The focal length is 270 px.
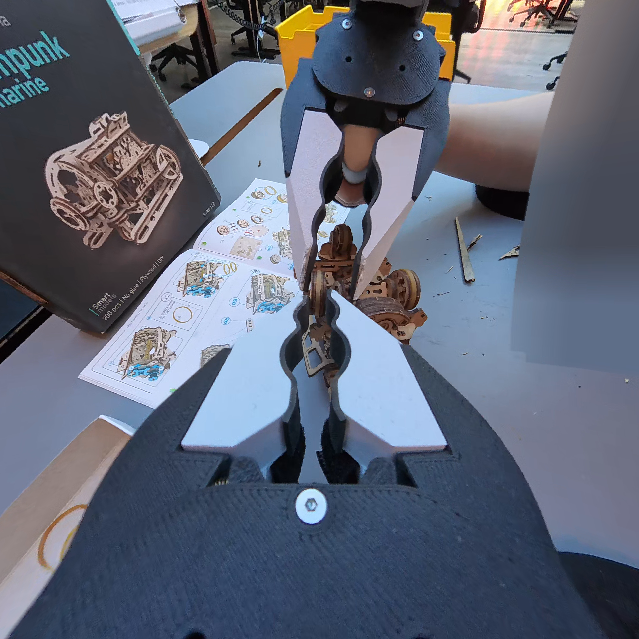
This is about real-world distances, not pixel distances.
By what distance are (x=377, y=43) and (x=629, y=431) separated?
0.30m

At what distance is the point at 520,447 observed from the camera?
18.4 centimetres

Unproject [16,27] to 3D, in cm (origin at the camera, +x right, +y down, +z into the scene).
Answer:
(-17.9, -17.2, 15.8)

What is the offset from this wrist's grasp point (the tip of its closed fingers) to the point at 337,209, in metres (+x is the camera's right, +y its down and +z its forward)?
(0.023, -0.122, 0.179)

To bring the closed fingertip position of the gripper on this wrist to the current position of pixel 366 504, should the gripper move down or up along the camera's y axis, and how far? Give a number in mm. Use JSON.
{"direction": "down", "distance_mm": 49}

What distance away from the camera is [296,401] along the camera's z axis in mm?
78

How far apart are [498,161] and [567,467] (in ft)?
0.94

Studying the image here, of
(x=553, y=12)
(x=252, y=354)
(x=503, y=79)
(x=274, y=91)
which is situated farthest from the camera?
(x=553, y=12)

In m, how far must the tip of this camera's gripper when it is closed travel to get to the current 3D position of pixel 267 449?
0.10

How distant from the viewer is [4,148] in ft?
0.52

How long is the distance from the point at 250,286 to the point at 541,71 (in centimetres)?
465.9

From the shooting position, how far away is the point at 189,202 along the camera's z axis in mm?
278

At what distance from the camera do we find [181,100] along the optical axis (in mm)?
525

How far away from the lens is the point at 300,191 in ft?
0.50

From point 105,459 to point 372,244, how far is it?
217 mm

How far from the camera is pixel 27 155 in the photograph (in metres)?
0.17

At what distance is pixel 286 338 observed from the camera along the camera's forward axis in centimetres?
10.0

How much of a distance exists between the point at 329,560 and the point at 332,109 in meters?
0.21

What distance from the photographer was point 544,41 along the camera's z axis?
366.1 centimetres

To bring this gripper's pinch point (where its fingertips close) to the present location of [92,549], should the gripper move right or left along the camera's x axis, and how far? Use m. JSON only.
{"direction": "left", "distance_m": 0.040}

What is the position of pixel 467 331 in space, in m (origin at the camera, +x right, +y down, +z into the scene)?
(0.131, 0.011, 0.237)

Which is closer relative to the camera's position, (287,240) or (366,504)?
(366,504)

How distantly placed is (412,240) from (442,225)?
49 mm

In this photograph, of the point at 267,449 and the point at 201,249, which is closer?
the point at 267,449

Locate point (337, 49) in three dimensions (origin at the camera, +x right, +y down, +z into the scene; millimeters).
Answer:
(10, -153, 152)

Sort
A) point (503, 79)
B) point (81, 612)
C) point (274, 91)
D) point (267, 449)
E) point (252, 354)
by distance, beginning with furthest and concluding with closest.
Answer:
point (503, 79) → point (274, 91) → point (252, 354) → point (267, 449) → point (81, 612)

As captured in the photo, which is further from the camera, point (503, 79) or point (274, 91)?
point (503, 79)
